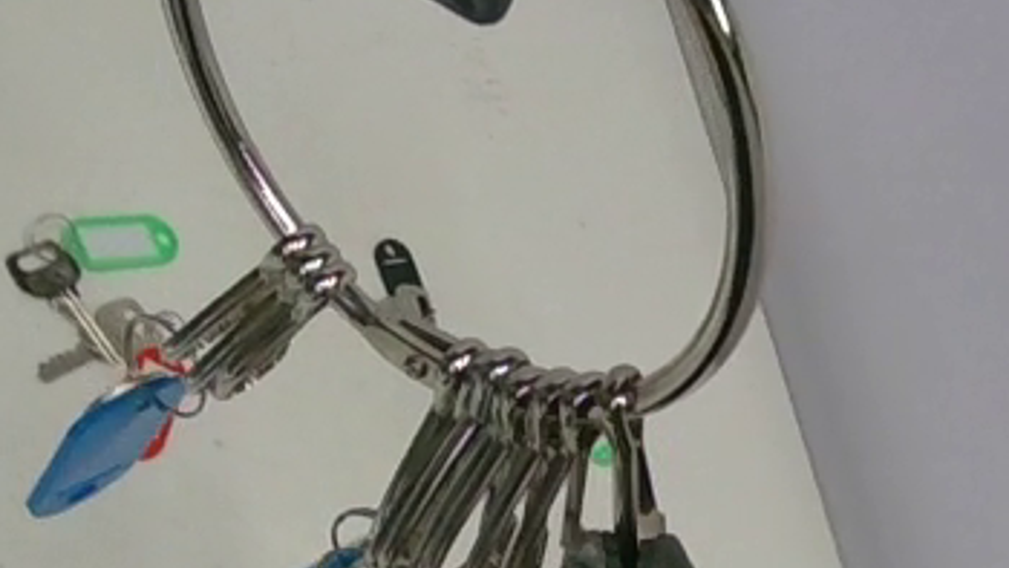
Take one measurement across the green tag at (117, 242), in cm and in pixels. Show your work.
Real size ≈ 4.5 cm
Opposite edges: (64, 247), (177, 238)
Size in pixels = √((177 − 64)² + (247 − 238)²) = 113 px
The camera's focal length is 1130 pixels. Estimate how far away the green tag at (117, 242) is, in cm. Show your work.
Distance from the camera = focal length × real size / size in pixels = 1130 × 4.5 / 113 = 45.0 cm
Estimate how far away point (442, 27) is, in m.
0.65
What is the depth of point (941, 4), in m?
0.76
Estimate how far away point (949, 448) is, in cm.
75.7
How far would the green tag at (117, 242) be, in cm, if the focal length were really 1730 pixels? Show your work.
Distance from the camera = focal length × real size / size in pixels = 1730 × 4.5 / 113 = 68.9 cm
